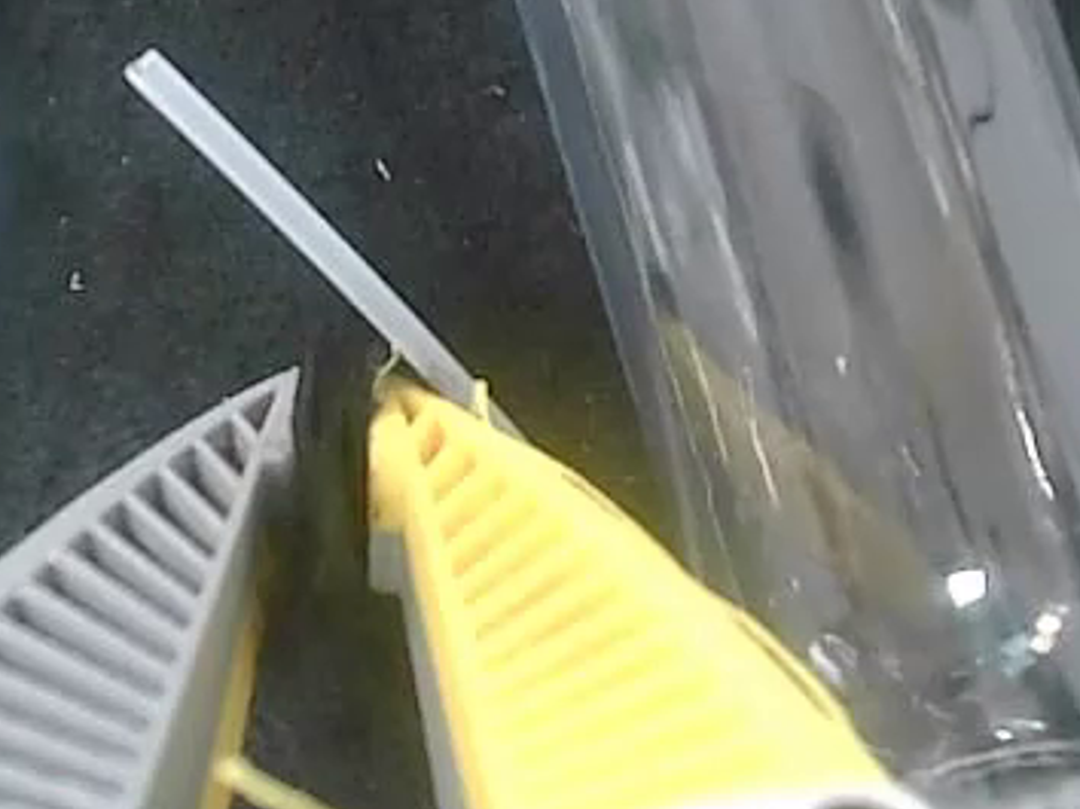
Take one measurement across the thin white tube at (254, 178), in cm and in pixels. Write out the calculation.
True size ≈ 4.9 cm
Edge pixels: (137, 61), (472, 396)
Size in the image = √((472 - 137)² + (396 - 61)²) = 474 px
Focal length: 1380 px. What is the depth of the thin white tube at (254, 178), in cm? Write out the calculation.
Distance from the camera = focal length · true size / size in the image = 1380 · 4.9 / 474 = 14.3 cm
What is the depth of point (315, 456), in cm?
13.8
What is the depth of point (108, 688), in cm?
9.4
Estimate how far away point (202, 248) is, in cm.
14.3
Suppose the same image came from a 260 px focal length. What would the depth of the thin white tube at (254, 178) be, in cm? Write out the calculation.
Distance from the camera = focal length · true size / size in the image = 260 · 4.9 / 474 = 2.7 cm
